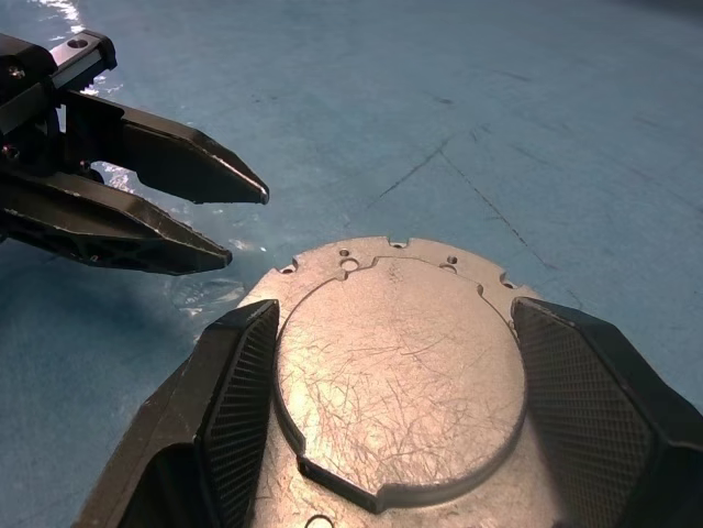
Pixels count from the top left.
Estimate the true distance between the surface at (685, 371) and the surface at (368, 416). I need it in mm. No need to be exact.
128 mm
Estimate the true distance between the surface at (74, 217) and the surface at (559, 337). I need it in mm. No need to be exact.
132 mm
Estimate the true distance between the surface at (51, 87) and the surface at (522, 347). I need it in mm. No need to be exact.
163 mm
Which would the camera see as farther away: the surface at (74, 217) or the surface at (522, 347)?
the surface at (74, 217)
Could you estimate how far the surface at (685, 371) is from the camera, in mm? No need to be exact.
147 mm
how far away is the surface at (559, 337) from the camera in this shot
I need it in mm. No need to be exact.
84 mm
